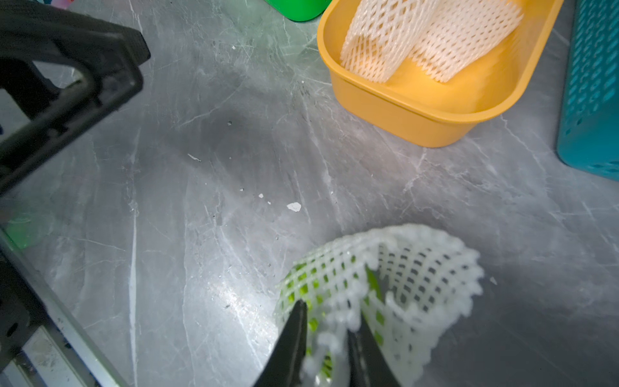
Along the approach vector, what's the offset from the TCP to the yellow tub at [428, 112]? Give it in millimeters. 95 mm.
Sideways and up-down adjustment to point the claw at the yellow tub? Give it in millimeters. 75 mm right, 65 mm up.
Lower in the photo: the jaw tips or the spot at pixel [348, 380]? The spot at pixel [348, 380].
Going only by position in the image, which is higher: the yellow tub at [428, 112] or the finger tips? The yellow tub at [428, 112].
